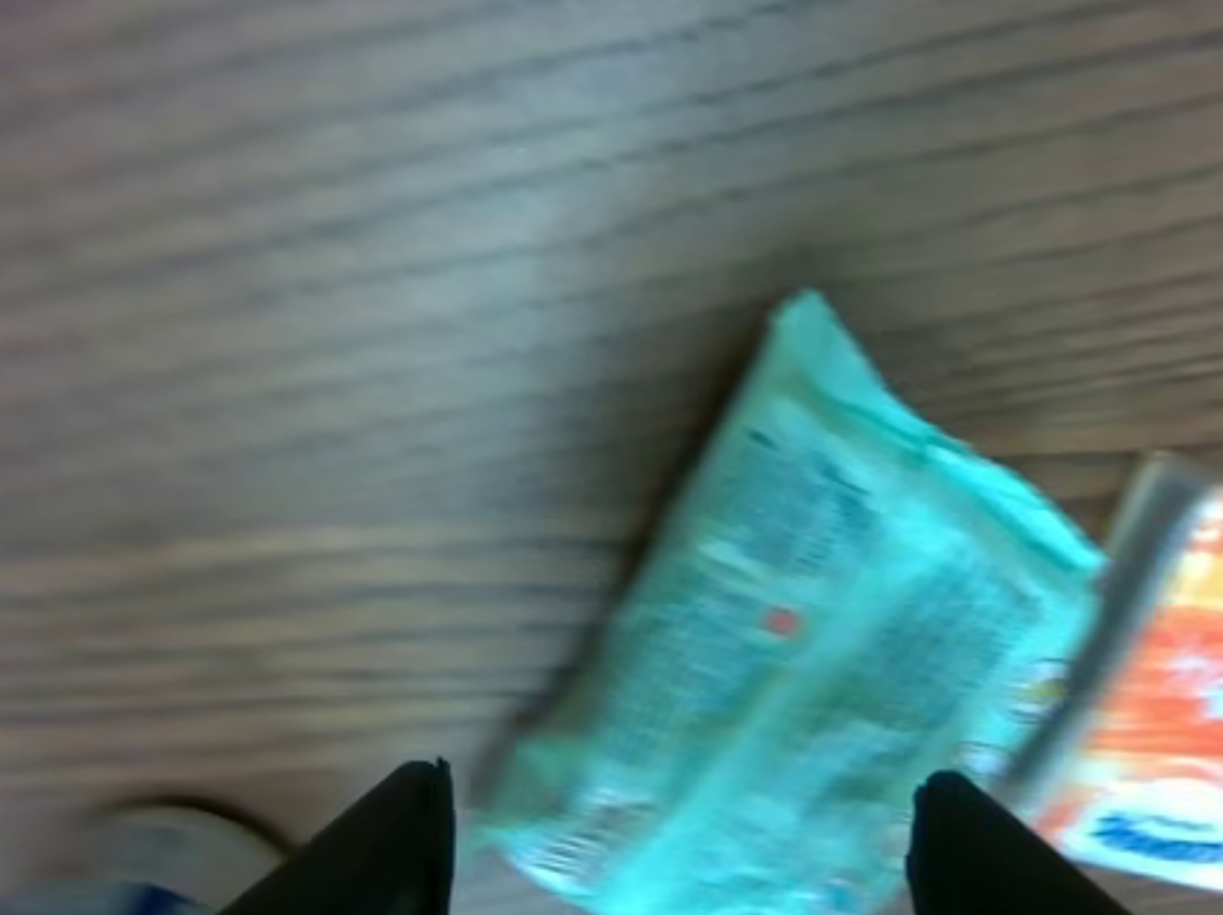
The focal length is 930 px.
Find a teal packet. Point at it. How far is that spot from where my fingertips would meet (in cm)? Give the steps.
Where the fingertips would meet: at (688, 814), depth ≈ 9.5 cm
Teal packet: at (853, 619), depth ≈ 15.7 cm
Forward = object depth - fingertip depth = 15.7 - 9.5 = 6.2 cm
Right of the fingertips ≈ 2.8 cm
Down from the fingertips ≈ -1.0 cm
Distance = √(forward² + right² + down²) = √(6.2² + 2.8² + (-1.0)²) = 6.9 cm
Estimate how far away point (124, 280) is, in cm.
16.6
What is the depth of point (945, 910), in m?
0.08
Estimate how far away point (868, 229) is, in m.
0.17
